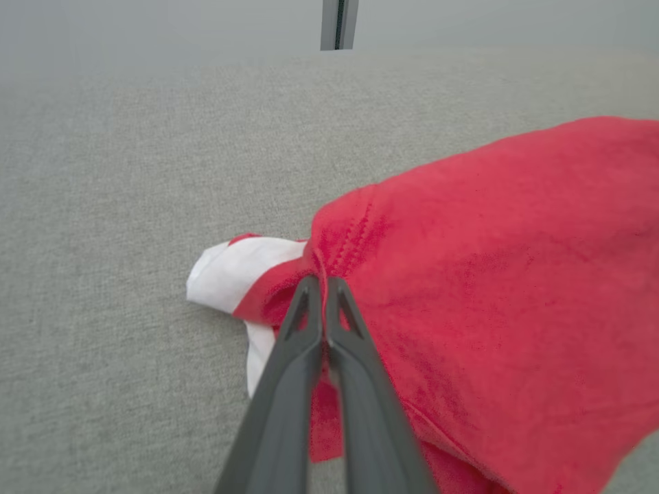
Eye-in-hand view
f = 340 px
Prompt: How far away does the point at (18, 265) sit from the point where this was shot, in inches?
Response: About 6 in

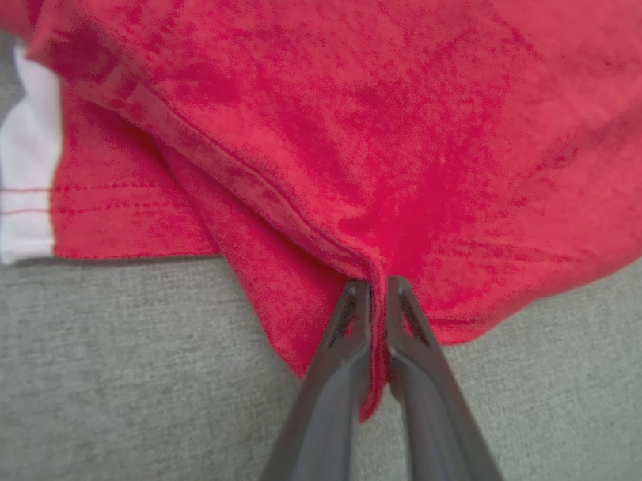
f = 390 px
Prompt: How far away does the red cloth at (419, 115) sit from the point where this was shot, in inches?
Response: About 5 in

